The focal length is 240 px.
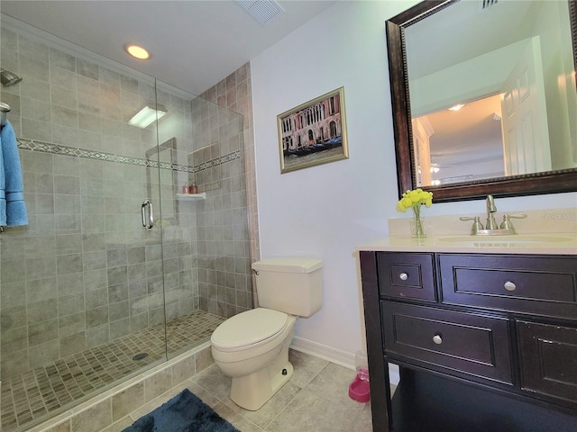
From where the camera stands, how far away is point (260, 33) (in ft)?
5.83

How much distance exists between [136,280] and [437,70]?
271cm

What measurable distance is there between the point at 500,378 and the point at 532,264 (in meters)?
0.38

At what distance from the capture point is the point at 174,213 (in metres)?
2.32

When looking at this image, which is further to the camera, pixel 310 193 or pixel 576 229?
pixel 310 193

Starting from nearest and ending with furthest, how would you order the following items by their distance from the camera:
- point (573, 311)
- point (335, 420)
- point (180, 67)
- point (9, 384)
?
point (573, 311) < point (335, 420) < point (9, 384) < point (180, 67)

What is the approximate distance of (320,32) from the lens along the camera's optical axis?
164 cm

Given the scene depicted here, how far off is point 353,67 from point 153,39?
1.50 metres

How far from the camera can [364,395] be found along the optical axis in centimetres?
125

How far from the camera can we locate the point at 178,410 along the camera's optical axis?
1.28m

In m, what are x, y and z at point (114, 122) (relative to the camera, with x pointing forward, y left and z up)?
(2.08, 1.54, 0.82)

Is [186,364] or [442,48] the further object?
[186,364]

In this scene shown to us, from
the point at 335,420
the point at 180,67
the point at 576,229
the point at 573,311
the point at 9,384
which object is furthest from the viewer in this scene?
the point at 180,67

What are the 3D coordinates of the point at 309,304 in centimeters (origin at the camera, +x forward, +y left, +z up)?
(151, -14, -57)

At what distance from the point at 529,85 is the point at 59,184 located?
290 centimetres

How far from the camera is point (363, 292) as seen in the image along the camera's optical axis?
98 cm

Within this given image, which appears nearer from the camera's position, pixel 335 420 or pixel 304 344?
pixel 335 420

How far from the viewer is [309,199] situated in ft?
5.62

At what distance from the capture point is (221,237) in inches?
90.8

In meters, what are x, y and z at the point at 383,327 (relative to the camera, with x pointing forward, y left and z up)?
(0.94, -0.38, -0.44)

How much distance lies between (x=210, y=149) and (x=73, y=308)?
1723mm

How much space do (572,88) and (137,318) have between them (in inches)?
122

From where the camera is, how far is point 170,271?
7.66 feet
